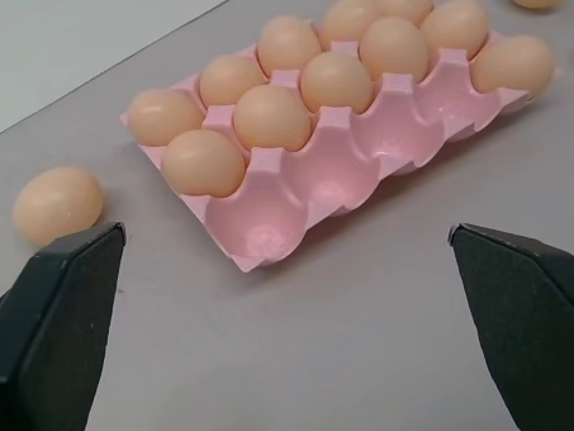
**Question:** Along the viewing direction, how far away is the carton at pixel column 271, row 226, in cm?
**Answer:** about 25.2 centimetres

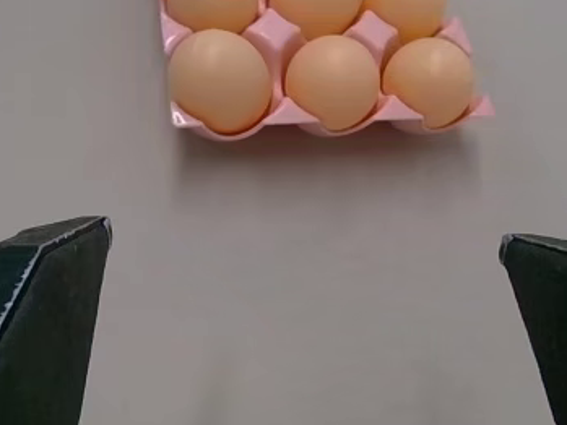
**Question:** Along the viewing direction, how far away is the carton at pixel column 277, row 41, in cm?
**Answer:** about 27.1 centimetres

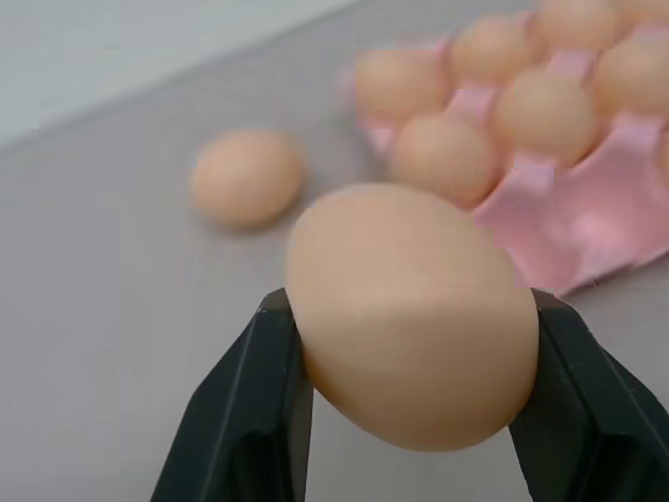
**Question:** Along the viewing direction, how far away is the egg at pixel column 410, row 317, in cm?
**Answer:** about 7.0 centimetres

